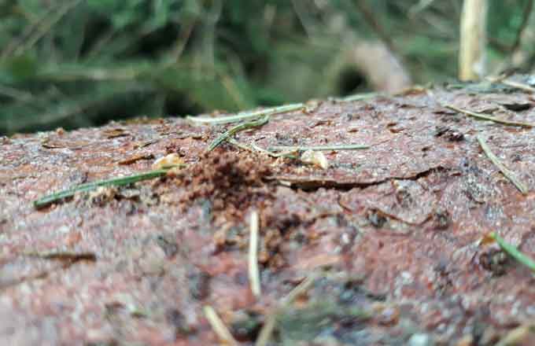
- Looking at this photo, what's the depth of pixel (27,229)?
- 8.9 cm
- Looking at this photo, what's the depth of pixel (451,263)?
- 8.6 cm
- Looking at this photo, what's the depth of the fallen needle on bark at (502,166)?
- 10.1 cm
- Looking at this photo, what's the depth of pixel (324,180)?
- 9.6 cm
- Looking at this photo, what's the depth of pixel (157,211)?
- 9.1 cm
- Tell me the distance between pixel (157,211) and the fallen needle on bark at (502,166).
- 4.7 cm
